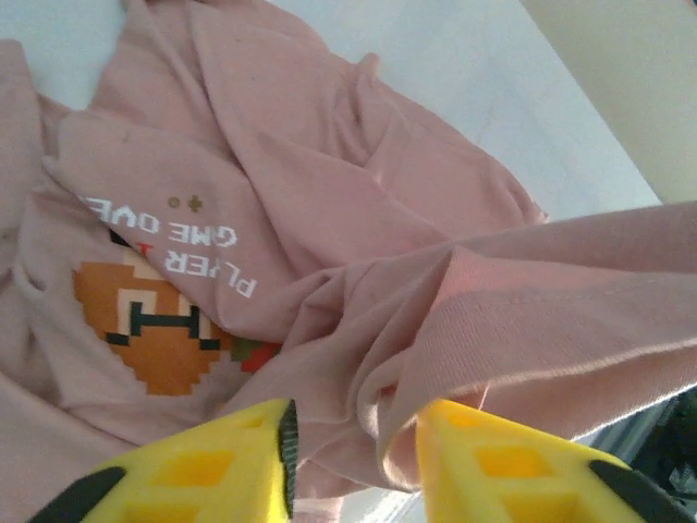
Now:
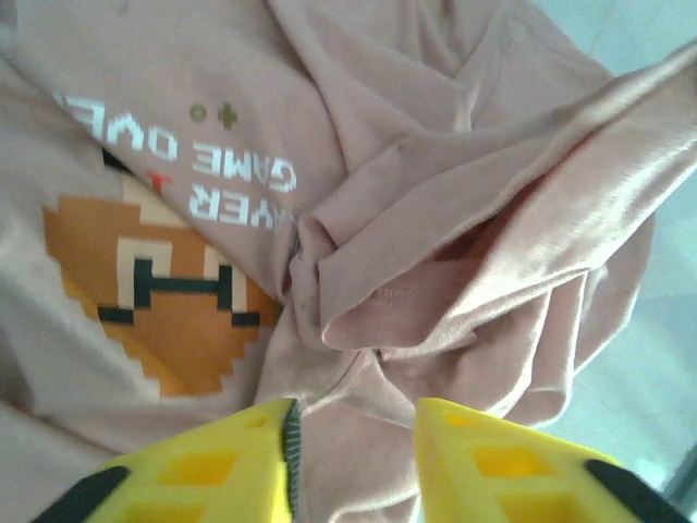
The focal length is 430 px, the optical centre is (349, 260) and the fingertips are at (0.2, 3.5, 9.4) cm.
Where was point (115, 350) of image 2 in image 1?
[117, 361]
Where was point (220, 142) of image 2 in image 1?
[189, 221]
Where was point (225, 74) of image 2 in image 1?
[193, 177]
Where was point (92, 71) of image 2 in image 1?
[104, 180]
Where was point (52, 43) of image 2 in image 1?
[80, 164]
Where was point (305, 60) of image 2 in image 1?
[243, 163]
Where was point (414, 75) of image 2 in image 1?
[333, 167]
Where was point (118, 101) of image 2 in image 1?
[120, 197]
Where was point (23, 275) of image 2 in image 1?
[59, 312]
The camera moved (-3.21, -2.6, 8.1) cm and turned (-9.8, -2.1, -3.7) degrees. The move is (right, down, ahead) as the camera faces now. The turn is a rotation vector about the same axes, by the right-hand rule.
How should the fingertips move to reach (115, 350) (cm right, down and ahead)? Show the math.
Same point in image 1: (117, 361)
Lens distortion: small
With the camera's turn undone = (117, 361) rotated by (9.8, 2.1, 3.7) degrees = (138, 271)
Shift in y = 271 − 350 = -79 px
Pixels from centre = 271 − 260 = 11 px
Depth = (focal length × move down − pixels from centre × move ahead) ÷ shift = (430 × (-2.6) − 11 × 8.1) ÷ (-79) = (-1118 − 89.1) ÷ (-79) = -1207.1 ÷ (-79) = 15.3 cm
Right of the camera = (x − centre x) × depth ÷ focal length = (115 − 349) × 15.3 ÷ 430 = -8.3 cm
Down from the camera = (y − centre y) × depth ÷ focal length = (350 − 260) × 15.3 ÷ 430 = 3.2 cm
Offset = (right, down, depth) − fingertips = (-8.3, 3.2, 15.3) − (0.2, 3.5, 9.4) = (-8.5, -0.3, 5.9) cm
Would closing now pinch that exact spot? no
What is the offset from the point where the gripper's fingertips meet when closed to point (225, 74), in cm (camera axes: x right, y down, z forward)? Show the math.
Same point in image 1: (193, 177)
Lens distortion: small
With the camera's turn undone = (193, 177) rotated by (9.8, 2.1, 3.7) degrees = (211, 89)
Shift in y = 89 − 74 = 15 px
Pixels from centre = 89 − 260 = -171 px
Depth = (focal length × move down − pixels from centre × move ahead) ÷ shift = (430 × (-2.6) − (-171) × 8.1) ÷ 15 = (-1118 − (-1385.1)) ÷ 15 = 267.1 ÷ 15 = 17.8 cm
Right of the camera = (x − centre x) × depth ÷ focal length = (225 − 349) × 17.8 ÷ 430 = -5.1 cm
Down from the camera = (y − centre y) × depth ÷ focal length = (74 − 260) × 17.8 ÷ 430 = -7.7 cm
Offset = (right, down, depth) − fingertips = (-5.1, -7.7, 17.8) − (0.2, 3.5, 9.4) = (-5.3, -11.2, 8.4) cm
Would closing now pinch that exact spot? no
